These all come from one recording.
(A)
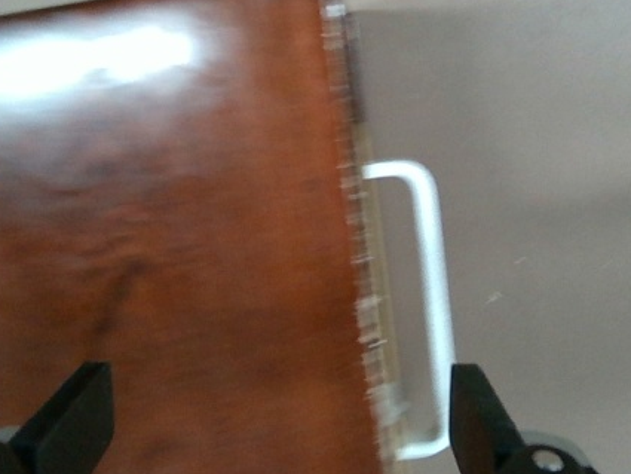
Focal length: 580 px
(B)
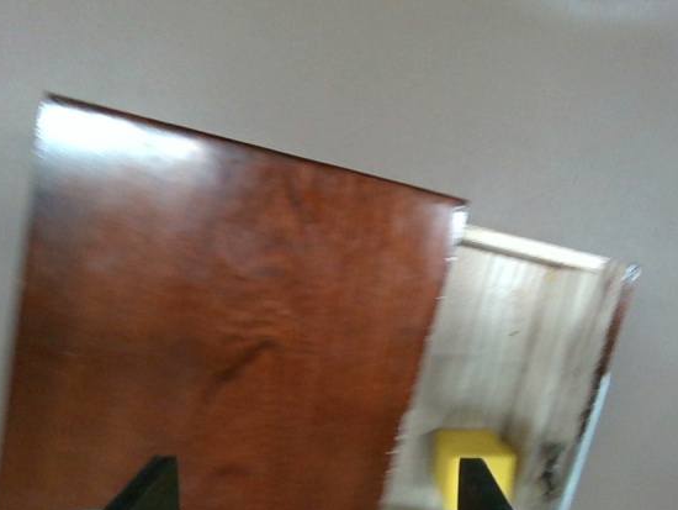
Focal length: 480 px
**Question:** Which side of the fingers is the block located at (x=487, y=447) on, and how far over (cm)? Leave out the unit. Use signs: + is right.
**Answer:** 12

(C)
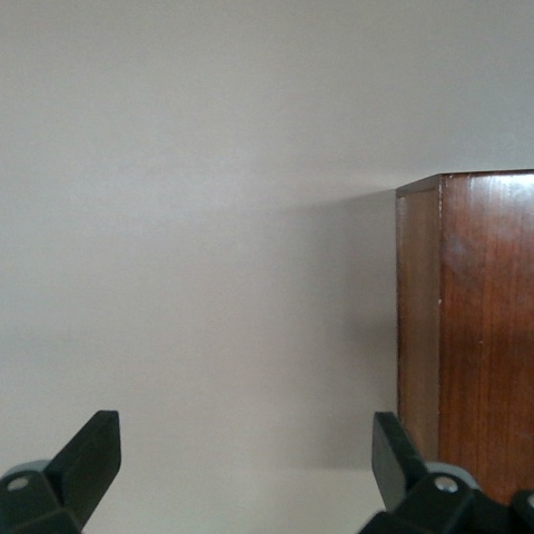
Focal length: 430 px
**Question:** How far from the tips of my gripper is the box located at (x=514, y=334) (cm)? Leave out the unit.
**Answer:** 31

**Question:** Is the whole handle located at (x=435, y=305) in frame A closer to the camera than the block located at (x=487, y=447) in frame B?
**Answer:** nope

